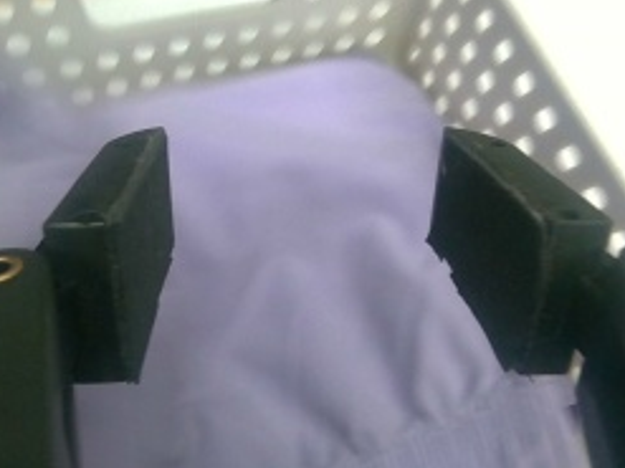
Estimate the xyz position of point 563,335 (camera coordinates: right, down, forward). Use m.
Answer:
(0.037, 0.015, 0.085)

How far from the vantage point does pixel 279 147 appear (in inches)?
8.42

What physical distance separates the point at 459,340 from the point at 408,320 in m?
0.016

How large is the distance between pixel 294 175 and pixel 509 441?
0.368 feet

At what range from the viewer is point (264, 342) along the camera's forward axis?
0.184m

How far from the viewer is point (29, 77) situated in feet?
0.684

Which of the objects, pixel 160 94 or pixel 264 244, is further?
pixel 160 94

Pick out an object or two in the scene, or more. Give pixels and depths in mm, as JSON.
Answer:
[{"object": "cloth", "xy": [297, 332], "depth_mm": 185}]

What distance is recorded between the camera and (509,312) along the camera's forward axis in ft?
0.298

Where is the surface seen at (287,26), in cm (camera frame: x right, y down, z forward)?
(-1.1, -8.9, 23.1)

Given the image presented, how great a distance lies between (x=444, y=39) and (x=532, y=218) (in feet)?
0.528

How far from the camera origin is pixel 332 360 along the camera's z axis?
0.592 feet

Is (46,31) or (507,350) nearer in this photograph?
(507,350)

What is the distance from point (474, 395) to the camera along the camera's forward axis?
6.73 inches

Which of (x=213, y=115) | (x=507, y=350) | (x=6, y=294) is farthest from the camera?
(x=213, y=115)

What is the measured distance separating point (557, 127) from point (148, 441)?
6.28 inches

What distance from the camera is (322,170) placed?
208 mm

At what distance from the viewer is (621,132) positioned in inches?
10.51
